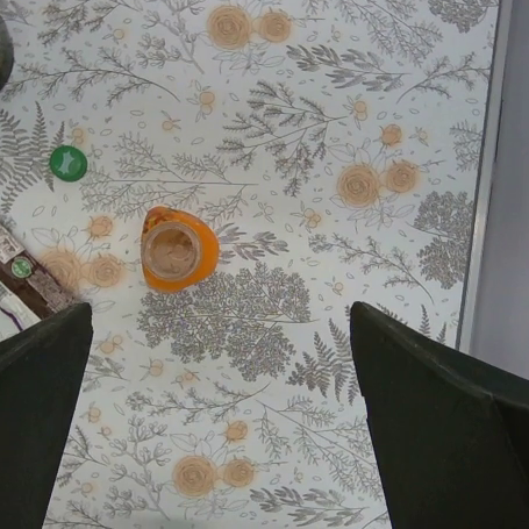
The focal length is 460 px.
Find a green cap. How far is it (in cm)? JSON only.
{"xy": [69, 163], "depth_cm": 38.5}
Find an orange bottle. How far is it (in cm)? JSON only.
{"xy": [178, 243], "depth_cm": 30.3}
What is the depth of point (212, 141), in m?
0.404
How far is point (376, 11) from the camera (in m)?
0.409
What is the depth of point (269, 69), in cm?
40.5
